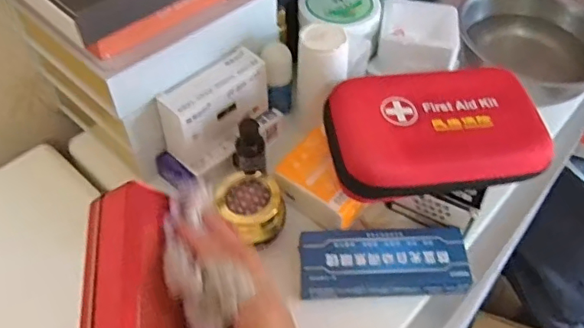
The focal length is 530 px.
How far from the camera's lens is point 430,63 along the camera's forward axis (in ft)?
1.903

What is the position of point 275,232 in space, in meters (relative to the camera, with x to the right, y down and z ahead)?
(-0.013, 0.064, 0.517)

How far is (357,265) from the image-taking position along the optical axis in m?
0.488

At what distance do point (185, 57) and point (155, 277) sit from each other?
0.807ft

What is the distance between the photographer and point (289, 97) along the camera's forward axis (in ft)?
2.030

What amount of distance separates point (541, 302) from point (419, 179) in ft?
2.639

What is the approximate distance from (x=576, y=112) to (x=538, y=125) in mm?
285

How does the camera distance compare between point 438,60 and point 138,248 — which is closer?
point 138,248

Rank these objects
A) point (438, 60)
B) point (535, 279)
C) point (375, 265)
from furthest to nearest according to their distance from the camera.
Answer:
point (535, 279), point (438, 60), point (375, 265)

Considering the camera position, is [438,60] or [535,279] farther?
[535,279]

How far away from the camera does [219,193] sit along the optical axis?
19.61 inches

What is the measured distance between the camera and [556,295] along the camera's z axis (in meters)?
1.076

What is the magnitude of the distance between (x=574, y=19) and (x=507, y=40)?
0.296 feet

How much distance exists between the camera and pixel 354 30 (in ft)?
1.881

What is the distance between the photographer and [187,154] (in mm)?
550

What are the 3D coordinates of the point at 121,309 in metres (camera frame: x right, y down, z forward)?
(-0.095, 0.081, 0.326)

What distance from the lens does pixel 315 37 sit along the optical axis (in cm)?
52.3

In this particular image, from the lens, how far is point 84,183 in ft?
1.976

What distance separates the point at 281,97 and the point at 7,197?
0.987ft

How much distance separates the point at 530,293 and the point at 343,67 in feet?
2.617

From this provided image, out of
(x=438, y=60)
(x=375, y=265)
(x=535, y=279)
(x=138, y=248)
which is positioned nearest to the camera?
(x=138, y=248)

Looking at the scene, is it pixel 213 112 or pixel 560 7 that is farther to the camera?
pixel 560 7

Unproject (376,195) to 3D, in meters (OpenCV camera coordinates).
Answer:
(0.076, 0.027, 0.471)
